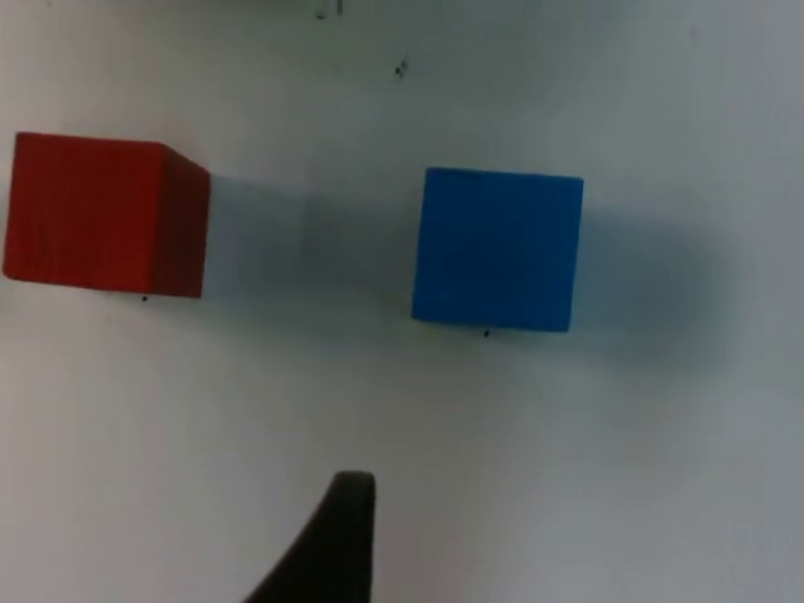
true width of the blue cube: 1.9 inches
